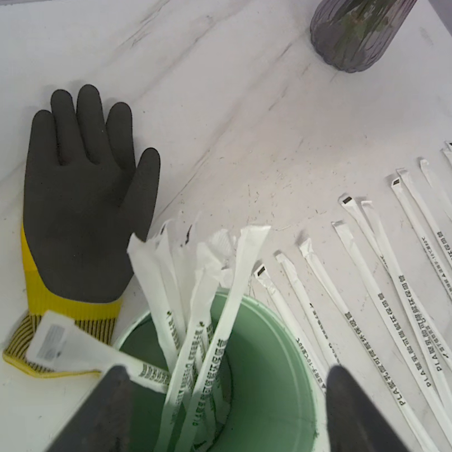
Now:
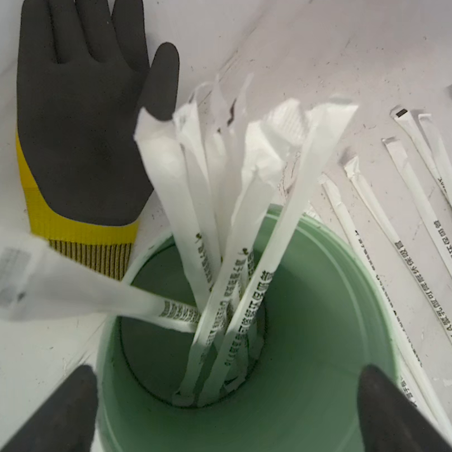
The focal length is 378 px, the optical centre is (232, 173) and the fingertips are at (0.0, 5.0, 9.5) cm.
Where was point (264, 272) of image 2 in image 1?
[219, 340]
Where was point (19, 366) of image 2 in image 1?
[10, 435]
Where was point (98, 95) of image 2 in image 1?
[92, 190]
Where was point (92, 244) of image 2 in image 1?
[81, 319]
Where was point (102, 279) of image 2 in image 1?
[103, 347]
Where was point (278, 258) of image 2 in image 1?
[229, 329]
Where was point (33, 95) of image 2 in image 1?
[37, 192]
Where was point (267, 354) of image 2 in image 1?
[232, 419]
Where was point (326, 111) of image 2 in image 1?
[250, 230]
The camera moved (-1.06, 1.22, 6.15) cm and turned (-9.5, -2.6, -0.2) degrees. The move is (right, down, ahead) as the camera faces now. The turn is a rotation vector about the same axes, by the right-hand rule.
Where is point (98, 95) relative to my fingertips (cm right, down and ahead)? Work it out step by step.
Match in image 1: (92, 190)
Lens distortion: small, but non-square pixels can throw off triangulation
Depth by eye ≈ 27.5 cm
Right of the camera ≈ -9.8 cm
Down from the camera ≈ -5.3 cm
From the fingertips = (right, down, depth) − fingertips = (-9.8, -5.3, 27.5) − (0.0, 5.0, 9.5) = (-9.8, -10.3, 18.0) cm
If I closed now, would that point be between the fingertips? no
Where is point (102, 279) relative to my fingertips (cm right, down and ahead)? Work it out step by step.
Match in image 1: (103, 347)
Lens distortion: small
Without the rotation = (103, 347) rotated by (9.5, 2.6, 0.2) degrees = (128, 274)
Parallax in x = 128 − 102 = 26 px
Pixels from centre = 128 − 232 = -104 px
Depth = (focal length × move right − pixels from centre × move ahead) / parallax = (378 × (-1.06) − (-104) × 6.15) / 26 = (-400.68 − (-639.6)) / 26 = 238.92 / 26 = 9.2 cm
Right of the camera ≈ -3.2 cm
Down from the camera ≈ 2.4 cm
From the fingertips = (right, down, depth) − fingertips = (-3.2, 2.4, 9.2) − (0.0, 5.0, 9.5) = (-3.2, -2.6, -0.3) cm
If I closed now, would that point be between the fingertips? no
